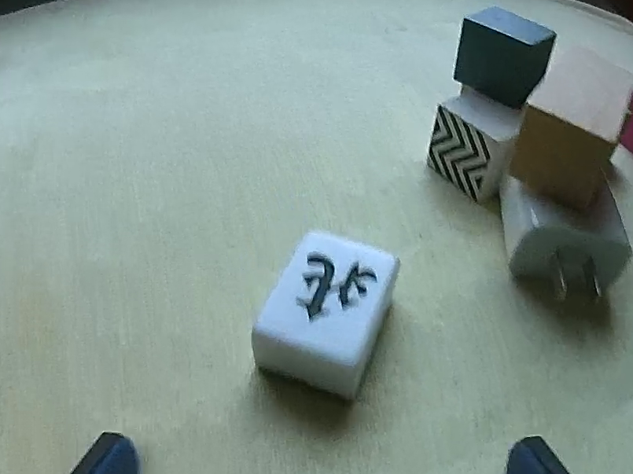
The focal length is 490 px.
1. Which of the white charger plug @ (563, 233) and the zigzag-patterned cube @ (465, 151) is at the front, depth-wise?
The white charger plug.
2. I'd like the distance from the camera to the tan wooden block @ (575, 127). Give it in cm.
11.1 cm.
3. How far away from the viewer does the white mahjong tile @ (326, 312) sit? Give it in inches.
4.5 in.
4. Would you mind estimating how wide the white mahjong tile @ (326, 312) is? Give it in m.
0.028 m.
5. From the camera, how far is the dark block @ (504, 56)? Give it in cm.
14.8 cm.
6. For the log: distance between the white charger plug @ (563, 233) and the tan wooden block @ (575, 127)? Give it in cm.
3.2 cm.
